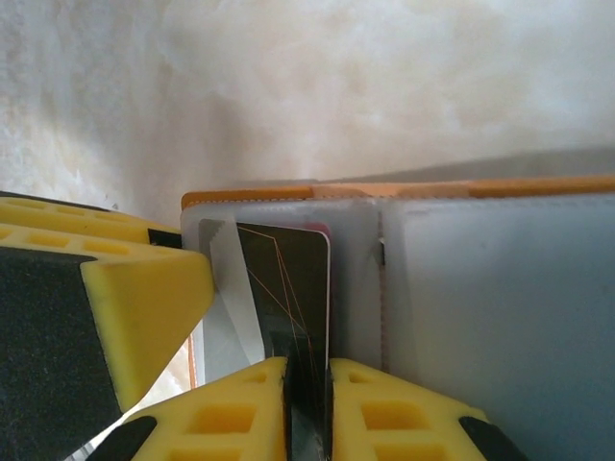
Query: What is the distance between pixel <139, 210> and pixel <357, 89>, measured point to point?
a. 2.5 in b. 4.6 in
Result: b
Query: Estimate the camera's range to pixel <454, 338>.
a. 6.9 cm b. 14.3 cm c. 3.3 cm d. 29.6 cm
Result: a
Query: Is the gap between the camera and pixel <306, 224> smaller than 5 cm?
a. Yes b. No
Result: b
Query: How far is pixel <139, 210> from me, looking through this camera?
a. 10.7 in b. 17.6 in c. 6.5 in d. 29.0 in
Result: c
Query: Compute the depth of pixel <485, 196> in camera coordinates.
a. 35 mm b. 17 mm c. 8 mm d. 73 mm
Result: d
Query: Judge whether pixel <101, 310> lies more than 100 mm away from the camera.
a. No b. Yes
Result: a
